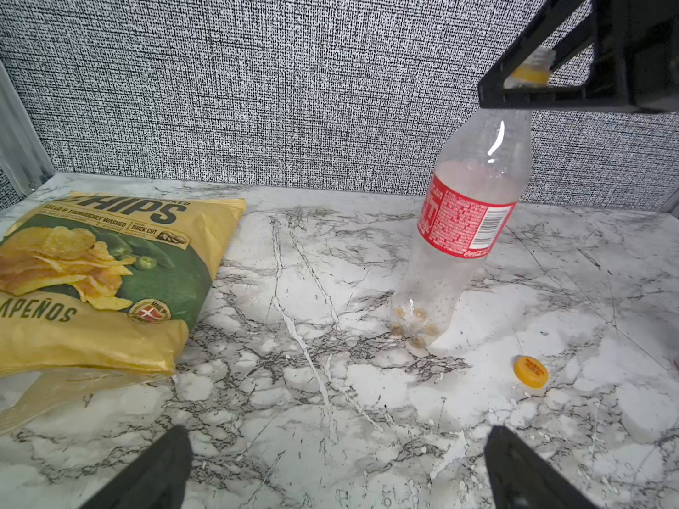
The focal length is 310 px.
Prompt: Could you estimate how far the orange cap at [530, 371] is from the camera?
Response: 299mm

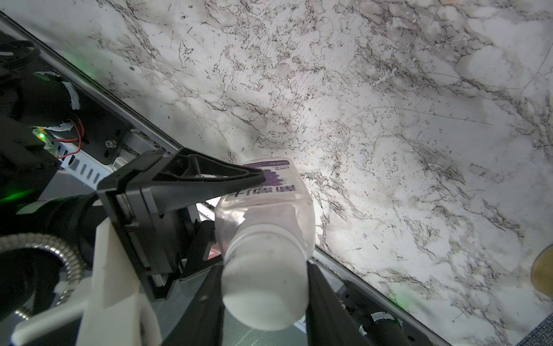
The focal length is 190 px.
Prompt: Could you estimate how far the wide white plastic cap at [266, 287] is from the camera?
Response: 76mm

